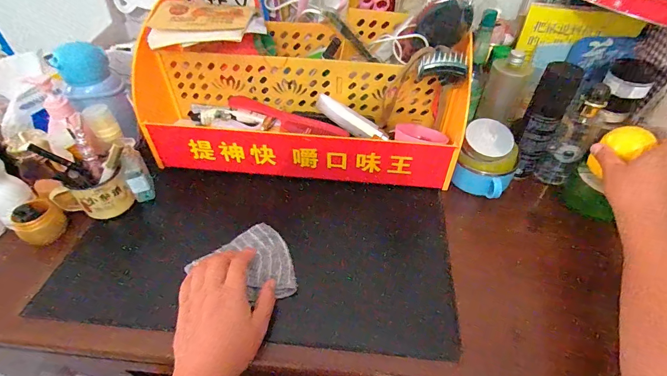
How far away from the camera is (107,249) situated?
1.915 ft

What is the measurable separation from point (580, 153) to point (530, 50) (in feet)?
0.618

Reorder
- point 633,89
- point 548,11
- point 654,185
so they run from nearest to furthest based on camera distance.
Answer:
point 654,185 < point 633,89 < point 548,11

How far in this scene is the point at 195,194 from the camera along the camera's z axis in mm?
638

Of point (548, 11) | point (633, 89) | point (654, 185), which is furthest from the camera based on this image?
point (548, 11)

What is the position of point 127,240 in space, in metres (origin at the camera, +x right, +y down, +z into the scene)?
(-0.350, 0.088, 0.602)

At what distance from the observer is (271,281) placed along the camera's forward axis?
1.388 feet

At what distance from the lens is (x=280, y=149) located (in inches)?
22.11

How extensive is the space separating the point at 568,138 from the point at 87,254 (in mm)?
782

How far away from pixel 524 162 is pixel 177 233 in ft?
2.064

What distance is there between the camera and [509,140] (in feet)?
1.756

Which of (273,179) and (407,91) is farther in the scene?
(273,179)

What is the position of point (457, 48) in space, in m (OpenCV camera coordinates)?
(0.181, -0.204, 0.501)

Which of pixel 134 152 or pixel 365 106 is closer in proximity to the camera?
pixel 134 152

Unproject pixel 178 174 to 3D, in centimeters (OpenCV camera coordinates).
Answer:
(-27.1, -2.4, 61.5)

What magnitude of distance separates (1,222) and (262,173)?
35.9 cm

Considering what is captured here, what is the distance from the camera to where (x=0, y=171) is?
1.529 feet

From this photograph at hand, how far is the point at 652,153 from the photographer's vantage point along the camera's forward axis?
427mm

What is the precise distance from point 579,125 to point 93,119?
0.711 metres

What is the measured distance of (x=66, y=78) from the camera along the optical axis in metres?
0.540

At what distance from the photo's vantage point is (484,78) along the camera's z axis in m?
0.573

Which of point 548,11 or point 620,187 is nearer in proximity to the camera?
point 620,187

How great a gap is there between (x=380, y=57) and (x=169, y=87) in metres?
0.363
